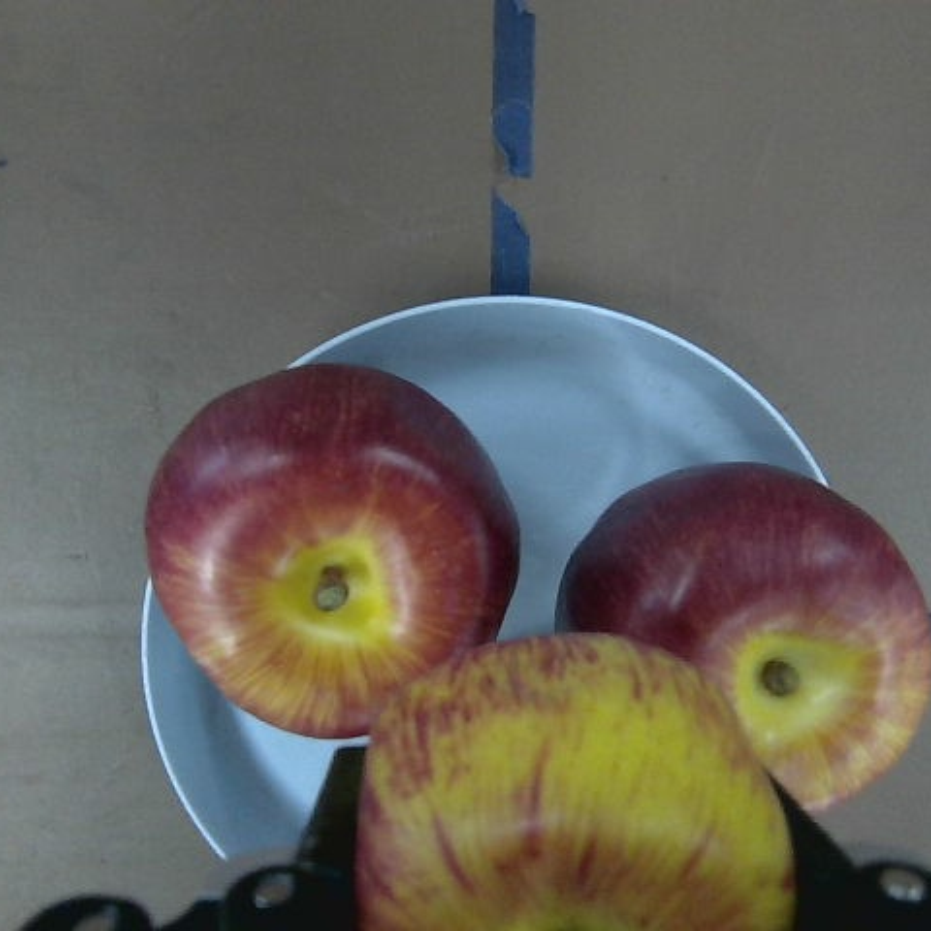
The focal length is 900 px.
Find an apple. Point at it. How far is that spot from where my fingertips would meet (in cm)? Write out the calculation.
Where the fingertips would meet: pixel (544, 792), depth ~ 16.0 cm
Apple: pixel (332, 534), depth ~ 16.9 cm
Ahead = object depth - fingertip depth = 16.9 - 16.0 = 0.9 cm
Right of the fingertips ~ -3.9 cm
Down from the fingertips ~ -4.5 cm
Distance = sqrt(ahead**2 + right**2 + down**2) = sqrt(0.9**2 + (-3.9)**2 + (-4.5)**2) = 6.0 cm
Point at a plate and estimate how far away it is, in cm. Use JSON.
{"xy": [586, 402], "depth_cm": 22.9}
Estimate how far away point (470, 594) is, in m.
0.175
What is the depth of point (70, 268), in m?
0.225
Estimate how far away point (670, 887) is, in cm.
11.0
